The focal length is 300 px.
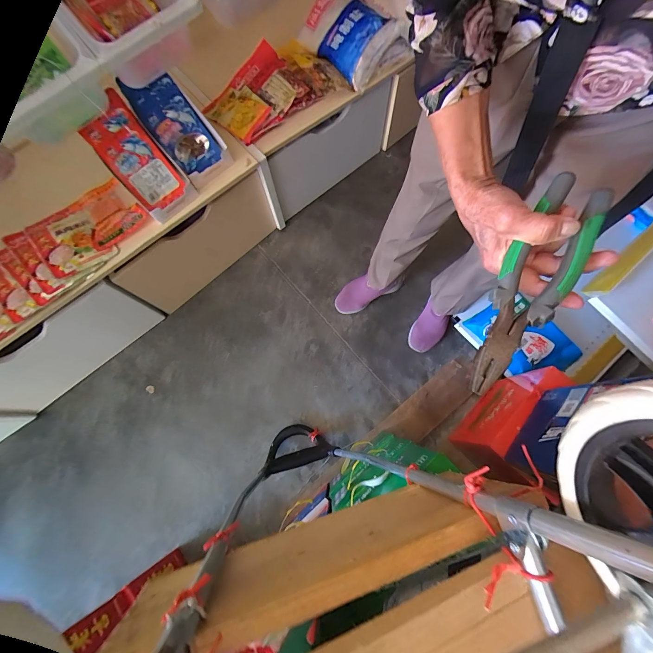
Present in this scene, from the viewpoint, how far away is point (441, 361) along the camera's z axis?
0.963 m

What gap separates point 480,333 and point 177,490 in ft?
3.216

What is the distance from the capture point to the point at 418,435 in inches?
35.56

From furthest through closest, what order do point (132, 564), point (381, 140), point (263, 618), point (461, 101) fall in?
point (381, 140)
point (132, 564)
point (461, 101)
point (263, 618)

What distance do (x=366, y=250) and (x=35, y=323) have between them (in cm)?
94.8

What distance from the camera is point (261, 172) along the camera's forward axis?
0.825 meters

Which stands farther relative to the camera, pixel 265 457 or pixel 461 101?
pixel 265 457

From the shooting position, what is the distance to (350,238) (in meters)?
1.092

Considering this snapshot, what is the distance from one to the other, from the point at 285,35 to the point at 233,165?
0.404 m

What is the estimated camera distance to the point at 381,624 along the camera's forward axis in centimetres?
20.3

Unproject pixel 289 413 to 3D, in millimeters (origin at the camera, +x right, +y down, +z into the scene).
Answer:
(-113, 266, 929)

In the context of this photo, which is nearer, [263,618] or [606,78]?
[263,618]

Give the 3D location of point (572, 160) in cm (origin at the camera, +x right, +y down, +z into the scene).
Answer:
(31.8, -21.5, 39.2)

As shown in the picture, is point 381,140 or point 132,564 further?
point 381,140

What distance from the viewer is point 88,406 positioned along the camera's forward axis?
980 millimetres

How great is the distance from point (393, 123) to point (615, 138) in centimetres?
86.1

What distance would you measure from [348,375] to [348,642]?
771 millimetres

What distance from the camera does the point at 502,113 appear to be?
375mm

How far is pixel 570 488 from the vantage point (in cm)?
19.1

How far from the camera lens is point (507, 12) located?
1.039ft

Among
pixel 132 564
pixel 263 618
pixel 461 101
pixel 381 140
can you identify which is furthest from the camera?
pixel 381 140

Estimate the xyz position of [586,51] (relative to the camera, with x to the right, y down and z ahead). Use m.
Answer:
(0.248, -0.263, 0.290)

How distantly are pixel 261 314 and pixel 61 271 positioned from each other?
51.4cm
